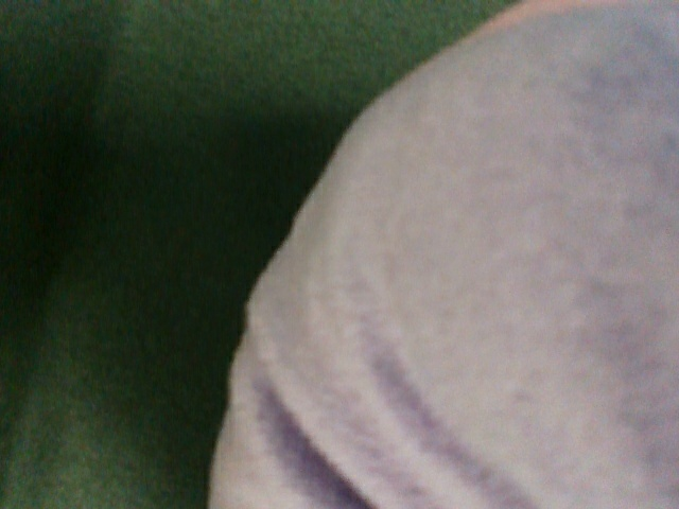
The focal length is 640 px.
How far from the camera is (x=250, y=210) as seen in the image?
0.14 m

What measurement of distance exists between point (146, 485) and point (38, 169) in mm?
75

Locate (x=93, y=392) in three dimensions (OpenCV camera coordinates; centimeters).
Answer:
(-5.5, 3.1, 14.6)

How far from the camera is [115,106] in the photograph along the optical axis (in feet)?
0.48

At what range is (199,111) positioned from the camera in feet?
0.48

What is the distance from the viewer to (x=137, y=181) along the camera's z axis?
0.15 meters

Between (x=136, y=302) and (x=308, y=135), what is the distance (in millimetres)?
54

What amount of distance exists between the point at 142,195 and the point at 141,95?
0.02 m

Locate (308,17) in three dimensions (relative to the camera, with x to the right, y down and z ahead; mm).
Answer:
(-7, -53, 145)

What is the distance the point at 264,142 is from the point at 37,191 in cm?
5.2

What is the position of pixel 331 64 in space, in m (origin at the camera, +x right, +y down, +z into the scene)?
(-0.002, -0.043, 0.145)

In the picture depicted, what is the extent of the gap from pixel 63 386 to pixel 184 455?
3.1 cm

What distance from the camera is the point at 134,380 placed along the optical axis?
0.478ft

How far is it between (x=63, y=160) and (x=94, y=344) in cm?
4.2

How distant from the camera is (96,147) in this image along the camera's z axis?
14.6 centimetres

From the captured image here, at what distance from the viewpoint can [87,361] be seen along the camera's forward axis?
0.15 meters

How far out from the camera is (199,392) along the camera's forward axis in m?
0.14

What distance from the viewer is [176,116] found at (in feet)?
0.48
